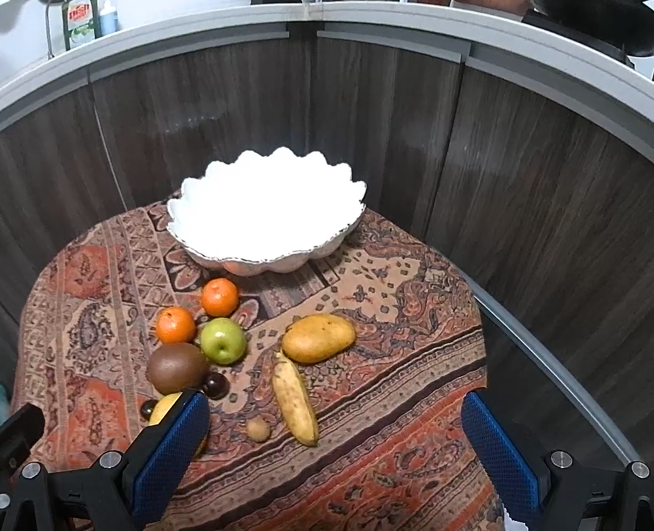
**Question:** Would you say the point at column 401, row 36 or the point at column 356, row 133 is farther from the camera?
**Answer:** the point at column 356, row 133

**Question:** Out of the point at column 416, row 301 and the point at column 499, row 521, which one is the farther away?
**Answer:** the point at column 416, row 301

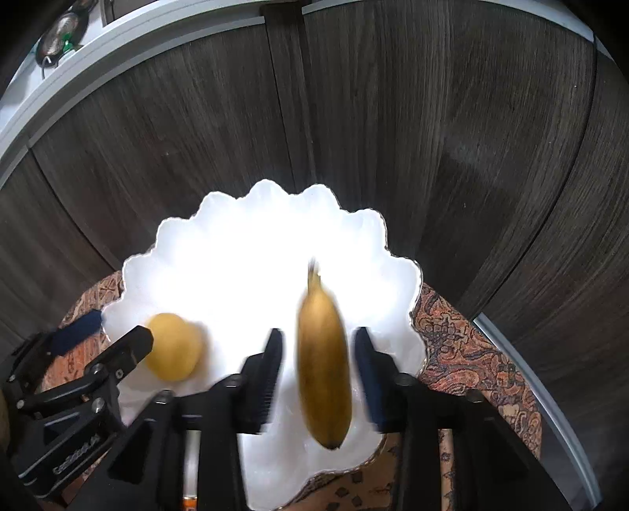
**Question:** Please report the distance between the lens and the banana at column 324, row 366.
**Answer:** 10.2 centimeters

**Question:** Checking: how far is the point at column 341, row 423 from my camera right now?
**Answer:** 9.5 centimeters

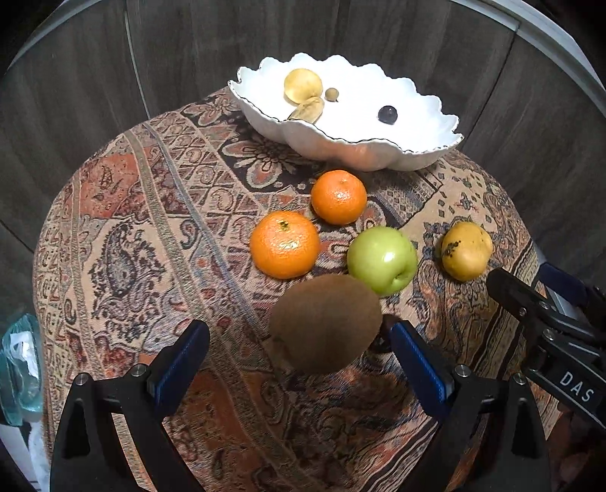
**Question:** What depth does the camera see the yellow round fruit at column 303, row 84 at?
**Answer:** 24.8 centimeters

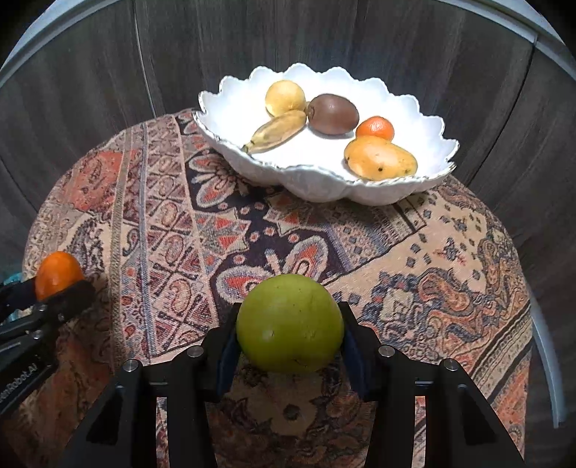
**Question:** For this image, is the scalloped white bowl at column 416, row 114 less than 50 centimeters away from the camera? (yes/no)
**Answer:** yes

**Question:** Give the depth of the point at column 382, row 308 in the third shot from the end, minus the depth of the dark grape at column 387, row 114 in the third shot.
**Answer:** -8.8 centimeters

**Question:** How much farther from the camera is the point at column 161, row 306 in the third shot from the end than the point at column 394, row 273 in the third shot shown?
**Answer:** 8.5 centimeters

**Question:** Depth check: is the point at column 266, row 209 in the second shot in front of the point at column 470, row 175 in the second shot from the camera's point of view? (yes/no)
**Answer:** no

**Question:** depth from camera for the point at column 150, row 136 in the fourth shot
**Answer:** 27.6 centimeters

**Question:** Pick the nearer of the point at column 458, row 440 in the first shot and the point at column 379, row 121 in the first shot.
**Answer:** the point at column 458, row 440 in the first shot

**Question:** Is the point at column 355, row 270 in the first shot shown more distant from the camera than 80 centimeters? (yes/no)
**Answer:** no

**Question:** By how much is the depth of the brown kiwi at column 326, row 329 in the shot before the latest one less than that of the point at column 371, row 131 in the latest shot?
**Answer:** 11.1 centimeters

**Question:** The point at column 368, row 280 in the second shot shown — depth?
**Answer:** 20.0 centimeters

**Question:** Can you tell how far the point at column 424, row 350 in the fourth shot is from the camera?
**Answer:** 12.9 centimeters

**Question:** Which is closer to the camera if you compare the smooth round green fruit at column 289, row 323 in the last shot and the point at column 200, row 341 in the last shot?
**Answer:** the smooth round green fruit at column 289, row 323 in the last shot

